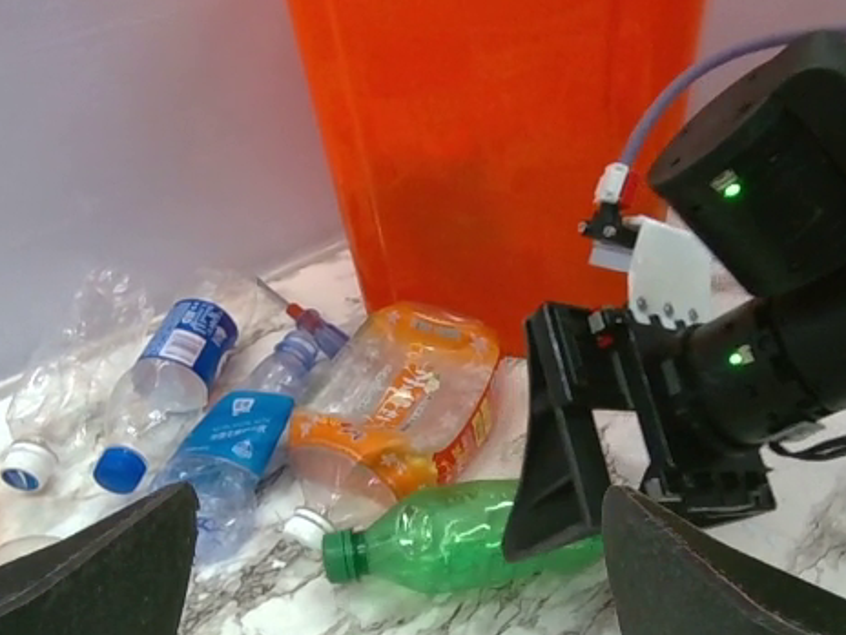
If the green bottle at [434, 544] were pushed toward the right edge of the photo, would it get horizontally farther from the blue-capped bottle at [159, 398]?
yes
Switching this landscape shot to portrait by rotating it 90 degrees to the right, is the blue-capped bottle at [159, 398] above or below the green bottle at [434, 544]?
above
